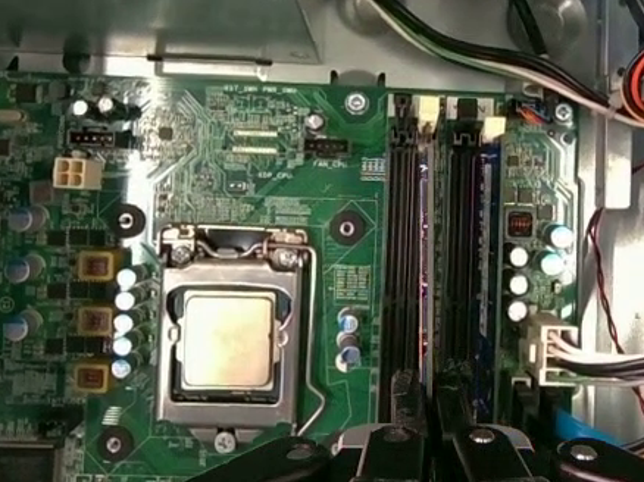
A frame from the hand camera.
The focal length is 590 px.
To drag the square silver processor socket away from the centre of the photo, which way should it be pulled, right or left?
left
Should the camera pan left to bring the square silver processor socket to the centre of the shot?
yes
If you cut the photo in half but wanted to keep the part of the motherboard located at (183,272), which half would you throw away, left or right?
right
